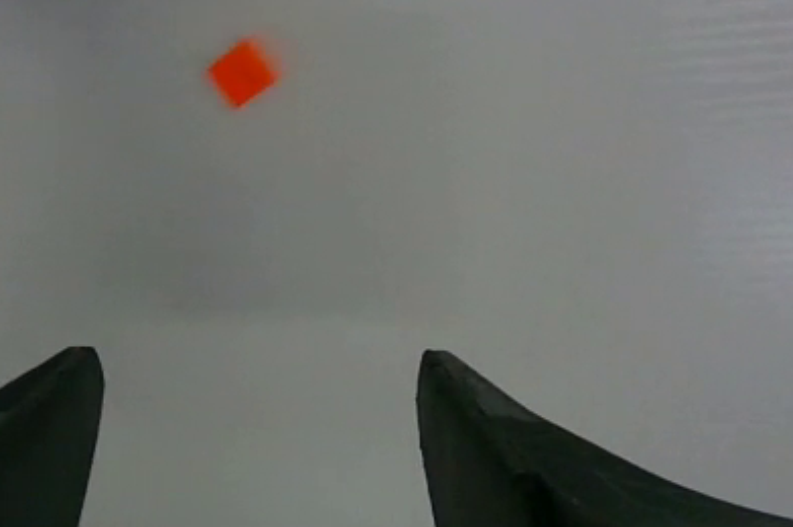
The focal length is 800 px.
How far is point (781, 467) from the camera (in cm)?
26.6
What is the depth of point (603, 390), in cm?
27.0
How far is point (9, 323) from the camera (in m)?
0.325
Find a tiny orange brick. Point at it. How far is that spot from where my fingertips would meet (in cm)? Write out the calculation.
Where the fingertips would meet: at (256, 363), depth ~ 14.9 cm
Tiny orange brick: at (240, 73), depth ~ 24.7 cm
Ahead = object depth - fingertip depth = 24.7 - 14.9 = 9.8 cm
Right of the fingertips ~ -0.9 cm
Down from the fingertips ~ -7.9 cm
Straight-line distance = sqrt(ahead**2 + right**2 + down**2) = sqrt(9.8**2 + (-0.9)**2 + (-7.9)**2) = 12.6 cm
